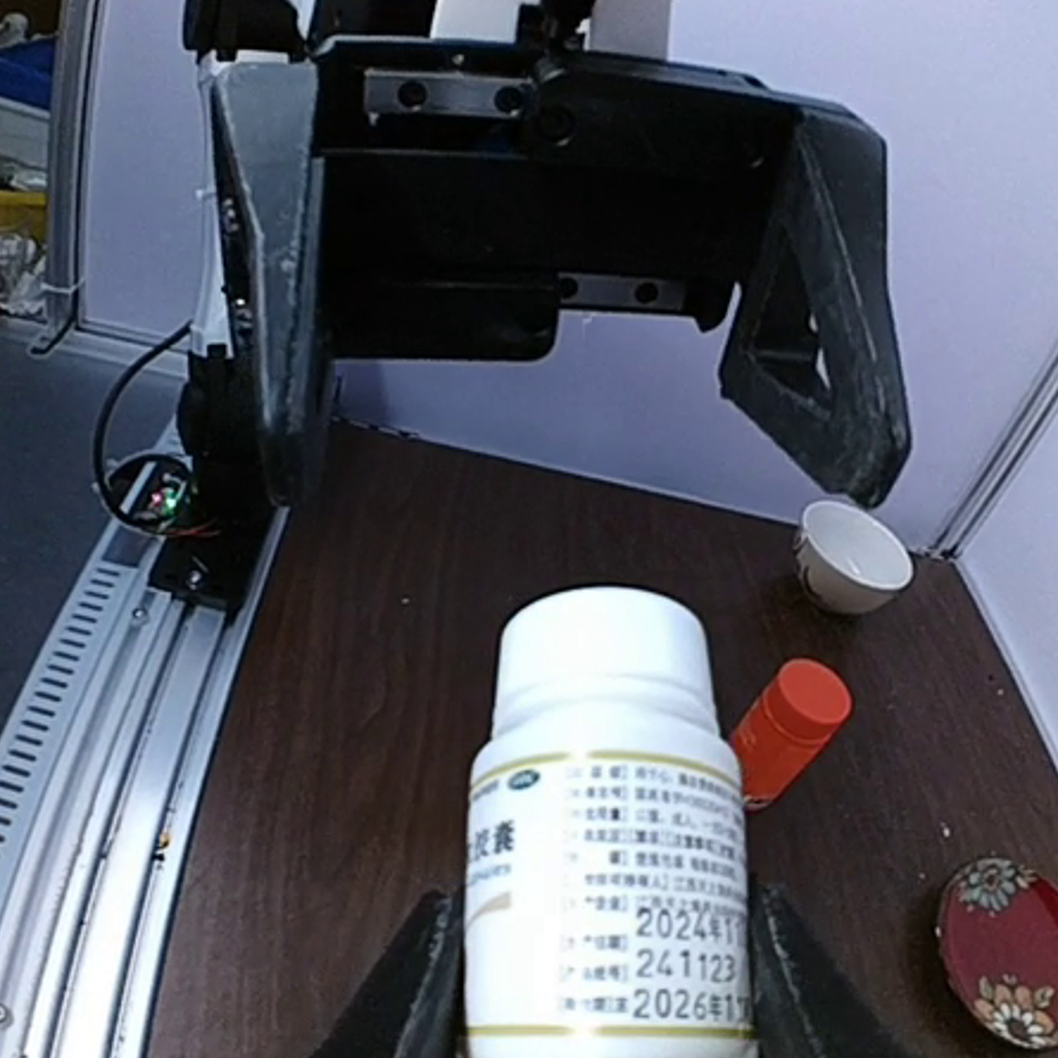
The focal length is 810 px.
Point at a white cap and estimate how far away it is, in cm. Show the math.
Location: (590, 633)
Opposite edges: (499, 660), (706, 657)
Apparent span = √((706 - 499)² + (660 - 657)²) = 207 px
Physical span ≈ 2.6 cm
Distance = focal length × physical span / apparent span = 810 × 2.6 / 207 = 10.2 cm
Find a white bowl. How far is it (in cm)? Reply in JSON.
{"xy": [859, 578], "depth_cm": 66.4}
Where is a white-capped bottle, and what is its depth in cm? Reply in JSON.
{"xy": [607, 828], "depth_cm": 7.4}
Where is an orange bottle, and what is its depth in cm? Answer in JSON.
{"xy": [802, 709], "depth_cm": 45.9}
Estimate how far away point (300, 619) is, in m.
0.524
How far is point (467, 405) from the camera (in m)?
0.762
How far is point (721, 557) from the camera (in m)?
0.736
